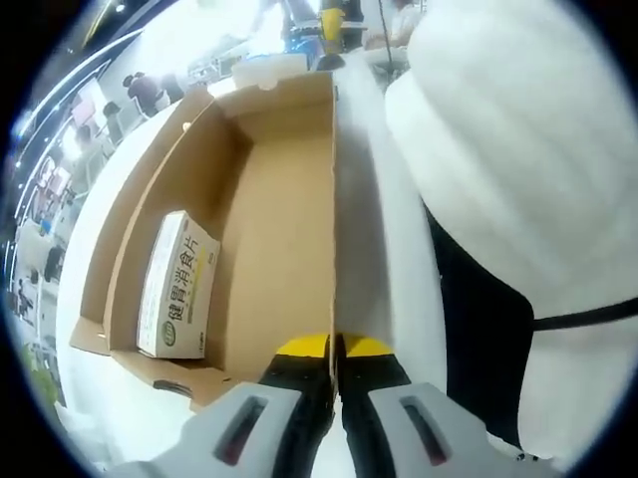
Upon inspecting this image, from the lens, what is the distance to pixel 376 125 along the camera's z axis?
25.1 centimetres

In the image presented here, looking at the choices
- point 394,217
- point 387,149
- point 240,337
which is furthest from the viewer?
point 387,149

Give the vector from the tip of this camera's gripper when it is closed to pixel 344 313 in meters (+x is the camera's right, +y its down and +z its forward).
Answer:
(0.014, 0.005, 0.032)

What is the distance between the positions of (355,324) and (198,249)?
0.143 metres

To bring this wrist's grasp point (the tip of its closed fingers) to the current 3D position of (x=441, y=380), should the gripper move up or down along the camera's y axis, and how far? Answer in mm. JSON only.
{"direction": "down", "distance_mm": 59}

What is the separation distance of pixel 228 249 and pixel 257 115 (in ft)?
0.565

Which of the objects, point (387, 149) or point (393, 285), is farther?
point (387, 149)

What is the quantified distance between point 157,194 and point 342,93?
0.333 meters

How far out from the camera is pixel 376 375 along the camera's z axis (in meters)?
0.065

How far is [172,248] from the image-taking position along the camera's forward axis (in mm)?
123

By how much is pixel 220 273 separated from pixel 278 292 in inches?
2.51

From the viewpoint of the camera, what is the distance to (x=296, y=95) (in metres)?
0.205

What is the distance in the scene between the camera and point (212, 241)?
177 mm

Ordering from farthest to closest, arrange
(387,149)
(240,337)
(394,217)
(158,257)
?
1. (387,149)
2. (394,217)
3. (240,337)
4. (158,257)

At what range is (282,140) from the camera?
0.254 meters

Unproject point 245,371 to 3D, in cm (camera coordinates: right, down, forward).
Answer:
(-6.9, 10.8, 13.9)

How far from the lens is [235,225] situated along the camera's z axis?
20.1cm

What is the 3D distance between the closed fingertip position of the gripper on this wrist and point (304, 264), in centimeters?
6.2

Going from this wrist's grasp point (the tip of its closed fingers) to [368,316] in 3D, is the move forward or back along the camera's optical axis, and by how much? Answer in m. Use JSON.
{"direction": "forward", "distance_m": 0.029}

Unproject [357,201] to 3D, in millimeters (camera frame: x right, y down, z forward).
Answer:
(26, -38, 199)

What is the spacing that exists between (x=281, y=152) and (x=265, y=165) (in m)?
0.027

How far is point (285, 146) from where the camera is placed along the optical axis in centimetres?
24.7

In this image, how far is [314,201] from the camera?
0.201 m

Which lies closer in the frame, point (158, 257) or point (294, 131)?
point (158, 257)

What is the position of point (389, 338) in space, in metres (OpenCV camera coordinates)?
(0.045, 0.073, 0.143)

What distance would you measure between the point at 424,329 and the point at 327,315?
7.7 centimetres

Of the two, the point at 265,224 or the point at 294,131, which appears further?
the point at 294,131
